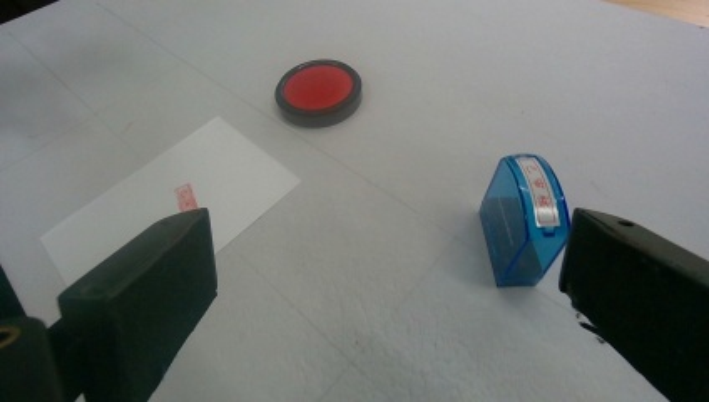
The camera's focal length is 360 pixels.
Next: depth of the spot at (22, 186) minus depth of the spot at (452, 362). In m, please. Format: JSON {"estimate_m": 0.097}
What distance separates the spot at (251, 37) from the camera in m? Format: JSON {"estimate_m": 0.359}
What distance separates the spot at (530, 198) from the camera in m? Format: JSON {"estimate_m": 0.159}
For this image, determine the depth of the spot at (296, 255). In m, please. Format: JSON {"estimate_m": 0.218}
Where along the depth axis is the spot at (459, 309), counting from the camera in m? Format: JSON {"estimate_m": 0.190}
Say the depth of the spot at (651, 79). In m, please. Format: JSON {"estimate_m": 0.274}
Estimate how far the spot at (452, 362) lies from the spot at (530, 198) in the physical scene. In m, please. Format: JSON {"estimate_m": 0.087}
